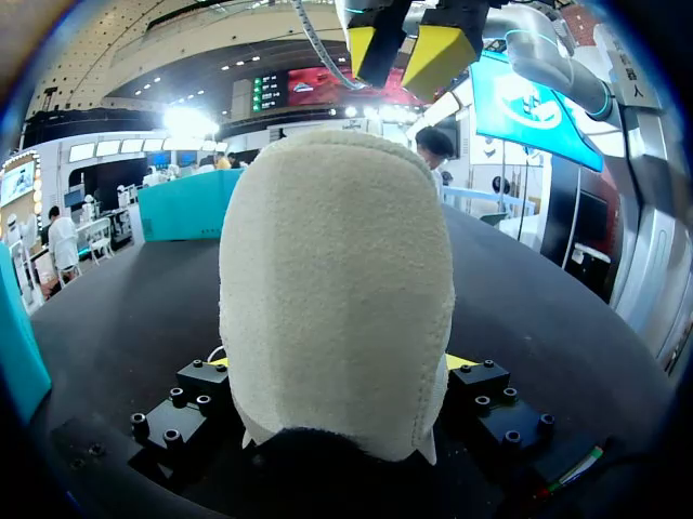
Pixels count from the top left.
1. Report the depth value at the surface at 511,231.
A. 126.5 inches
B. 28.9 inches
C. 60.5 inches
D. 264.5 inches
C. 60.5 inches
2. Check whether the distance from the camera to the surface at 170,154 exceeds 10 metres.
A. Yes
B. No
B. No
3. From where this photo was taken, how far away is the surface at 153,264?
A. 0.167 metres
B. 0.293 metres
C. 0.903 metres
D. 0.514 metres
B. 0.293 metres
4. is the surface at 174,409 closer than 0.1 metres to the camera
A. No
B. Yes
B. Yes
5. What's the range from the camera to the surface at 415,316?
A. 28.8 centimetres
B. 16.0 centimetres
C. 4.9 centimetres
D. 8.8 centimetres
C. 4.9 centimetres
